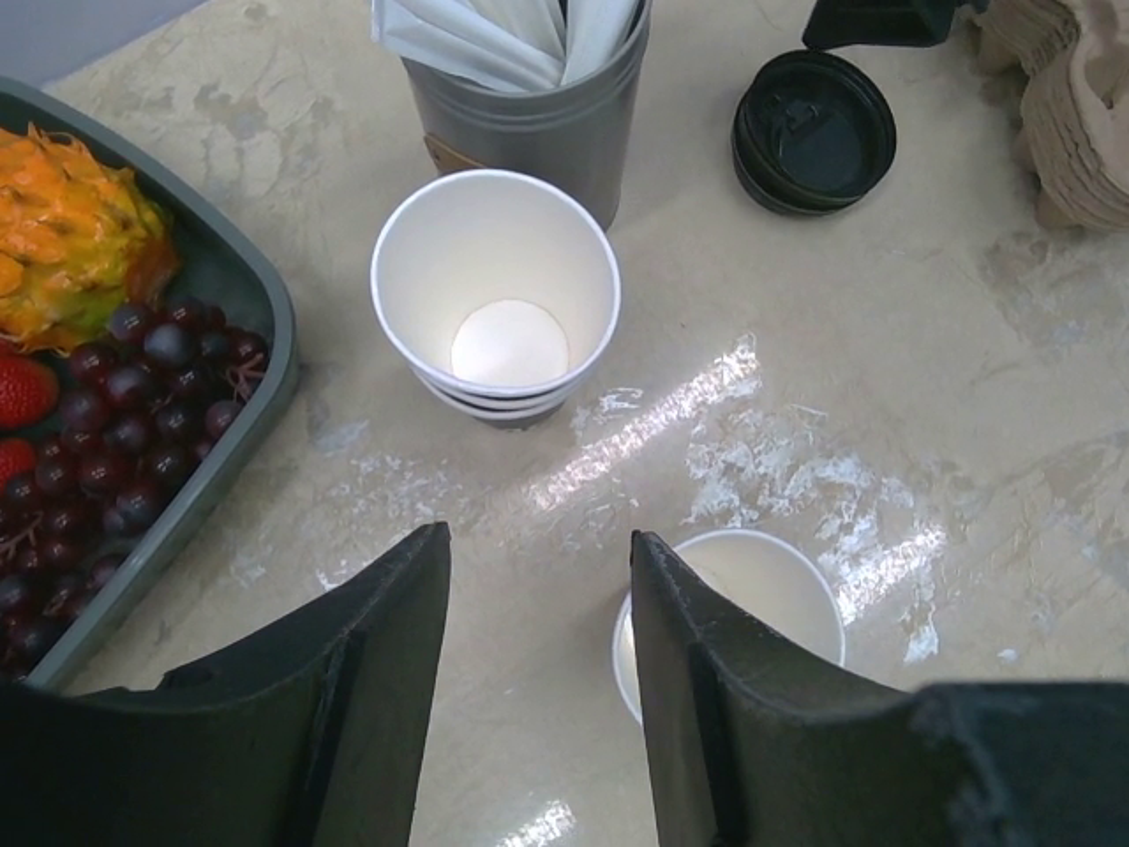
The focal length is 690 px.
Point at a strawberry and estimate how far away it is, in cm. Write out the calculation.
Pixel: (29, 387)
Opposite edges: (29, 359), (29, 424)
Apparent size = 424 - 359 = 65 px
Actual size ≈ 3.3 cm
Distance = focal length × actual size / apparent size = 690 × 3.3 / 65 = 35.0 cm
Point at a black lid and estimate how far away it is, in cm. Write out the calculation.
Pixel: (814, 124)
Opposite edges: (734, 132), (895, 132)
Apparent size = 895 - 734 = 161 px
Actual size ≈ 9.5 cm
Distance = focal length × actual size / apparent size = 690 × 9.5 / 161 = 40.7 cm
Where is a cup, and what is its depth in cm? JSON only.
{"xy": [754, 569], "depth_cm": 29.1}
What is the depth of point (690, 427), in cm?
38.9
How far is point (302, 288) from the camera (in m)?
0.396
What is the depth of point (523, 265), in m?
0.313
